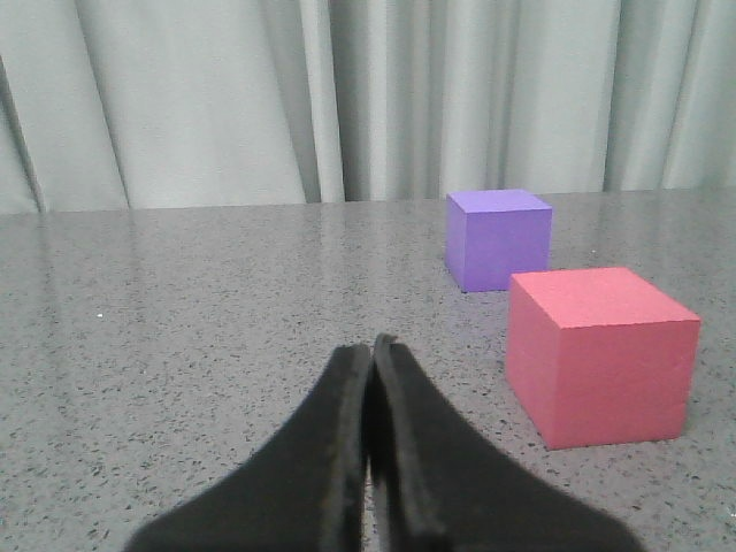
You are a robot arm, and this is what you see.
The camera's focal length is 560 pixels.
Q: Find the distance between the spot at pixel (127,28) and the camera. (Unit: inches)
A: 23.3 inches.
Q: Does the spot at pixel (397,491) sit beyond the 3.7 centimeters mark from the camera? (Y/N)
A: Y.
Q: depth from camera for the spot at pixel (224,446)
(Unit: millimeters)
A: Maybe 252 millimeters.
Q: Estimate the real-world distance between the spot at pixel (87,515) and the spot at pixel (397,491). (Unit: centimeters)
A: 19.4 centimeters
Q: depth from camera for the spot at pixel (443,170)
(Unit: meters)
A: I'd say 0.669 meters.
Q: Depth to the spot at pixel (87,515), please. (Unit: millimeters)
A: Maybe 217 millimeters.
